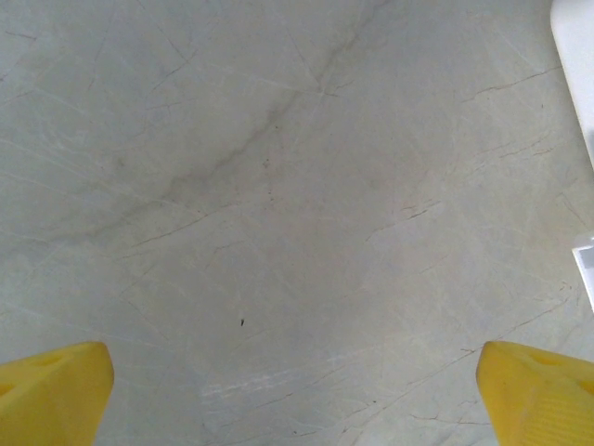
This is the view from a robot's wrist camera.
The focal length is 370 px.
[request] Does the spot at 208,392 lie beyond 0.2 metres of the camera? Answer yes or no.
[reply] no
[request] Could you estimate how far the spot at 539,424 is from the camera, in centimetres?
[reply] 7.2 centimetres
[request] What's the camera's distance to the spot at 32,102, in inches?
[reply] 5.1 inches
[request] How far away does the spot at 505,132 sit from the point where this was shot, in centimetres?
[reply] 17.1 centimetres
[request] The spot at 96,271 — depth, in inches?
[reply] 5.6 inches
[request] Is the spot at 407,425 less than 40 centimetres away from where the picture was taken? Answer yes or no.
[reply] yes
